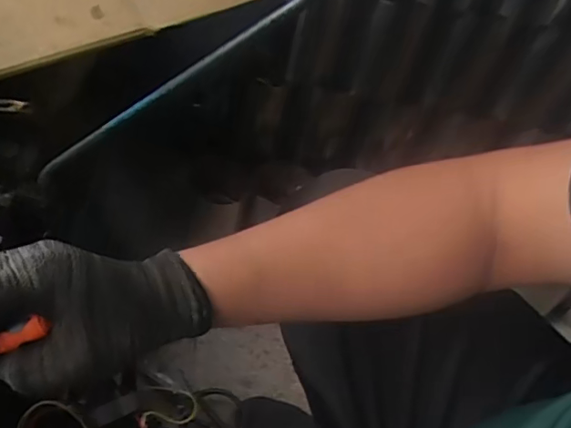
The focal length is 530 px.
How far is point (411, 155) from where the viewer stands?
1105 millimetres

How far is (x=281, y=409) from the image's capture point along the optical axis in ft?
2.755

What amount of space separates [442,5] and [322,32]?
195 millimetres

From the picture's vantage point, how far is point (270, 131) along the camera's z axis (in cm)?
111.8

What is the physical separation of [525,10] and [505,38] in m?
0.049

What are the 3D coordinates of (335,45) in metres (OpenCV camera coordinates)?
(0.077, -0.285, 0.946)

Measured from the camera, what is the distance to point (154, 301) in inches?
12.54

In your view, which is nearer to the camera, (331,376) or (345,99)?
(331,376)

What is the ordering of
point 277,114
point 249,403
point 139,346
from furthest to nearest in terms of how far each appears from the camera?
point 277,114, point 249,403, point 139,346

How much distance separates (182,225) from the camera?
42.28 inches

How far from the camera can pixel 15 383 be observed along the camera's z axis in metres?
0.278

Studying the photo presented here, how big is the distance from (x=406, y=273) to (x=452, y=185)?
7.1 centimetres

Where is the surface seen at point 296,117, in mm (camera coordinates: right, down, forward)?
(15, -192, 1105)

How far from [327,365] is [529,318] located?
182mm

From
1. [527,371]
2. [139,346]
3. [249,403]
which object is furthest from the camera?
[249,403]

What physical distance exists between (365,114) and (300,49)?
209mm

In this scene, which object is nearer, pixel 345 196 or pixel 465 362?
pixel 345 196

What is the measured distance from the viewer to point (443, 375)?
457 mm

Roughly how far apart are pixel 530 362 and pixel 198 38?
56.7 centimetres

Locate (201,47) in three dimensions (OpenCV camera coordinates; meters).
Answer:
(-0.125, -0.241, 0.775)

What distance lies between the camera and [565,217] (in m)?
0.374

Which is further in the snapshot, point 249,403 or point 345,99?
point 345,99

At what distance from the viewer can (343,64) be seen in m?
1.004
